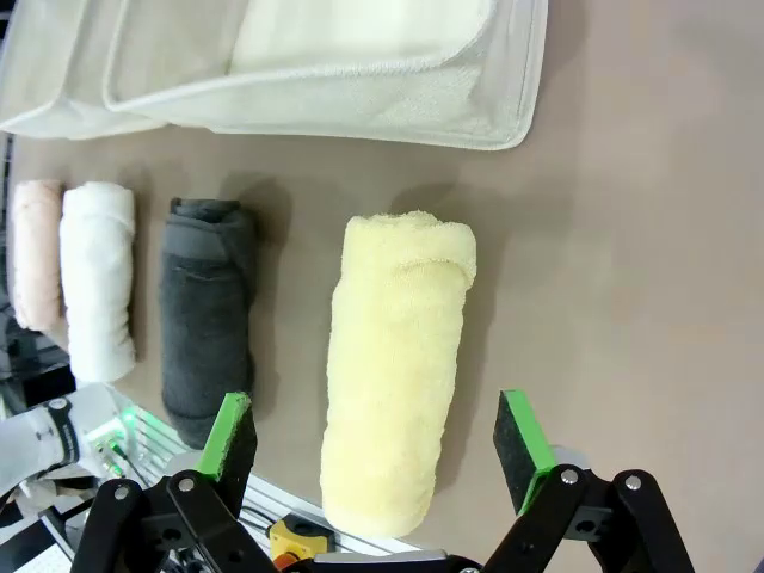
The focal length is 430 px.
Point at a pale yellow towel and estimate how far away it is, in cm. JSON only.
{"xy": [394, 346], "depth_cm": 23.1}
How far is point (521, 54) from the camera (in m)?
0.23
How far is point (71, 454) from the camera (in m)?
0.62
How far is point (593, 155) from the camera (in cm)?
23.6
